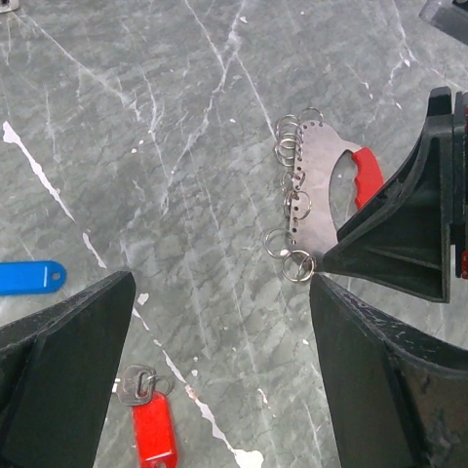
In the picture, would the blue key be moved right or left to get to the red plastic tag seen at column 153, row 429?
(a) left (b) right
(b) right
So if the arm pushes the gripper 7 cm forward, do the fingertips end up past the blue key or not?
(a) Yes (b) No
(a) Yes
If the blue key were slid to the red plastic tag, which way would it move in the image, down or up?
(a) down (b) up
(a) down
